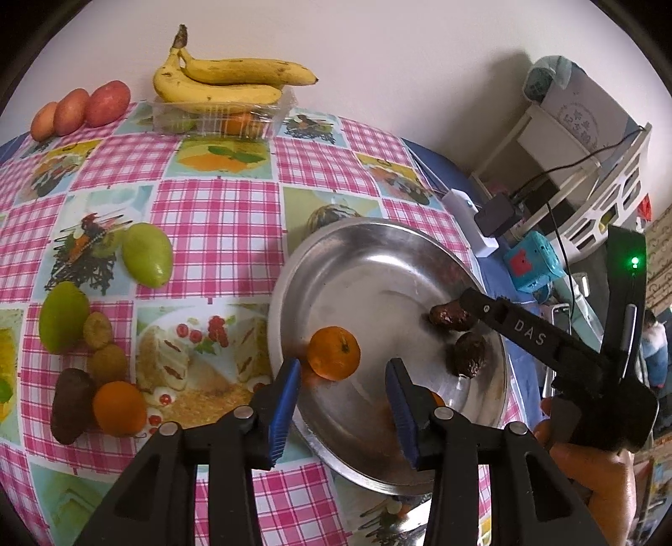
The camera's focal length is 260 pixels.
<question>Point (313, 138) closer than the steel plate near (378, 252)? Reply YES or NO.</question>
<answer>NO.</answer>
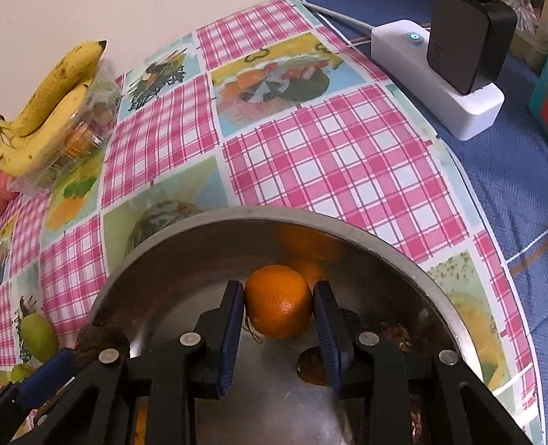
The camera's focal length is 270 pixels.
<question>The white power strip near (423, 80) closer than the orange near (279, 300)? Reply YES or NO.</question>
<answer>NO.</answer>
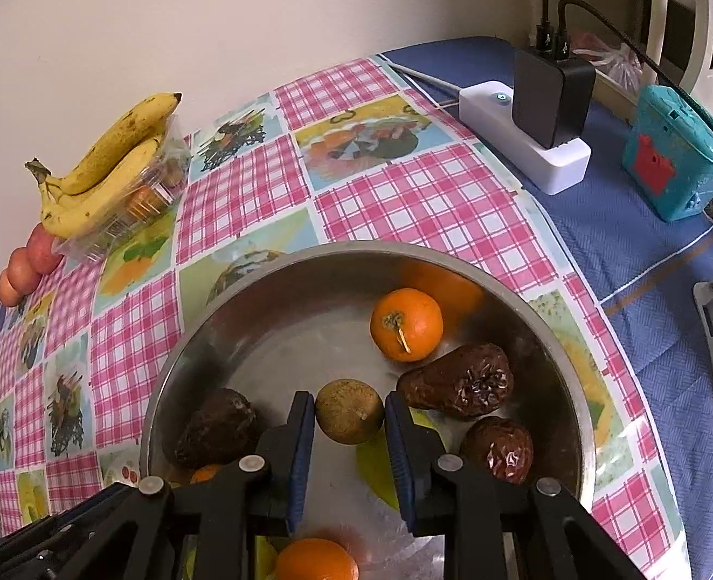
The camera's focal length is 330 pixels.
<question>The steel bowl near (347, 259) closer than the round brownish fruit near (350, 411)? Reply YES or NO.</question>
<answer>NO.</answer>
